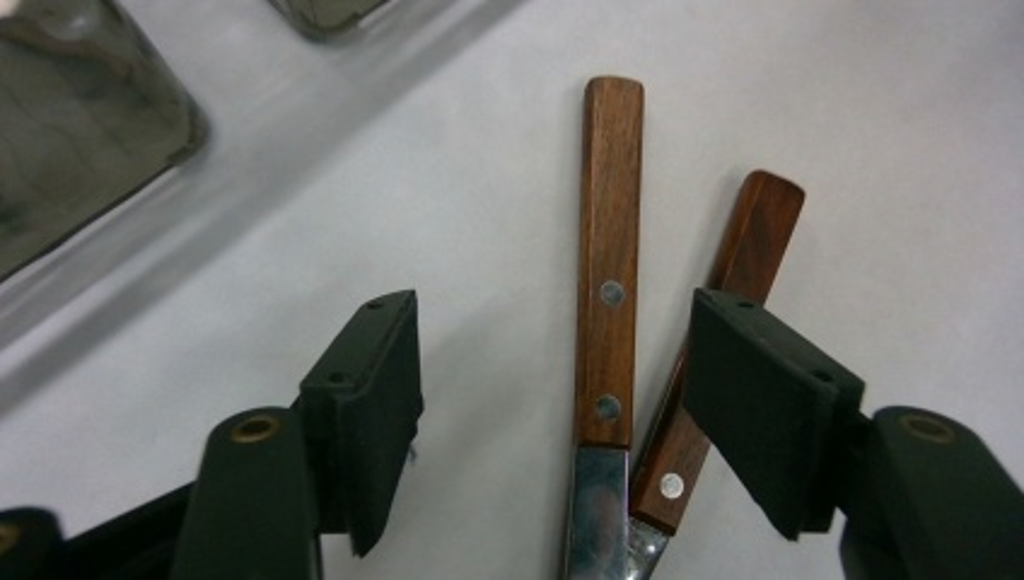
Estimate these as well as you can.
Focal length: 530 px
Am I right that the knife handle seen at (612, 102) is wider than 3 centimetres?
Nope
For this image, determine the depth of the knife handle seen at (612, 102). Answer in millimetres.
Looks like 140 millimetres.
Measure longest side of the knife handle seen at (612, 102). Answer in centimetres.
Roughly 9.6 centimetres at its longest.
